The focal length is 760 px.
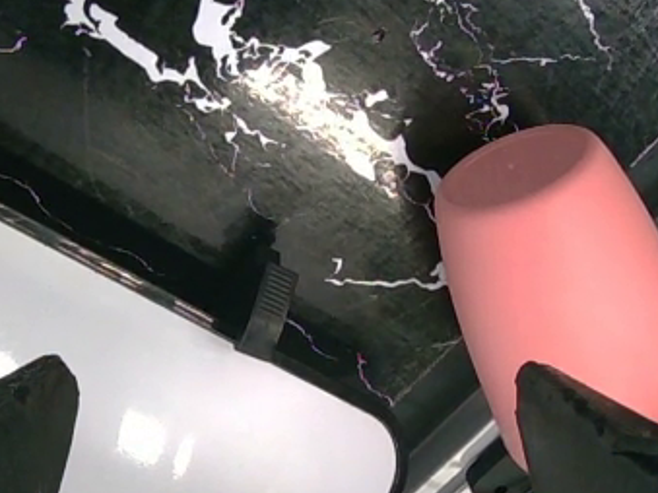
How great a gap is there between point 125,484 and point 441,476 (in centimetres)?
16.1

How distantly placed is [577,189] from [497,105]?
0.182 ft

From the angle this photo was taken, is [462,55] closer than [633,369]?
No

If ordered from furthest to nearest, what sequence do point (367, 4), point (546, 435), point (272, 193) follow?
point (272, 193) > point (367, 4) > point (546, 435)

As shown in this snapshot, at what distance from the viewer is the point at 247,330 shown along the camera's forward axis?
0.797 ft

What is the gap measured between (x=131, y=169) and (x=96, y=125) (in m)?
0.018

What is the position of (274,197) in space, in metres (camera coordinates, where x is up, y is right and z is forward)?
(0.017, -0.019, 0.262)

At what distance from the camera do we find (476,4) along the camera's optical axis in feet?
0.791

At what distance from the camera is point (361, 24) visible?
0.782 feet

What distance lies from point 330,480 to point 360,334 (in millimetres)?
58

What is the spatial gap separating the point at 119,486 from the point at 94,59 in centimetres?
13.2

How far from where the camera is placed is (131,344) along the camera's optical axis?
0.236m

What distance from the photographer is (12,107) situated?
0.233m

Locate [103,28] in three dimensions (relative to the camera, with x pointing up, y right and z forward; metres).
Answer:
(0.065, -0.067, 0.226)

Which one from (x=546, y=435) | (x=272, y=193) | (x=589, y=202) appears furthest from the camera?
(x=272, y=193)

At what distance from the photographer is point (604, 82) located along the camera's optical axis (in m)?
0.261

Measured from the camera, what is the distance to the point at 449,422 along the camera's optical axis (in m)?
0.325

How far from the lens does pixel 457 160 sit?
26.6 centimetres

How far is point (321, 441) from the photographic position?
26.8 cm

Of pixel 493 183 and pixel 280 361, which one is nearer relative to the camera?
pixel 493 183

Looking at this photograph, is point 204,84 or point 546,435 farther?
point 204,84

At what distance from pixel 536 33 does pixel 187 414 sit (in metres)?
0.167

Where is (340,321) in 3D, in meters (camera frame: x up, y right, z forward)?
(-0.029, 0.004, 0.291)
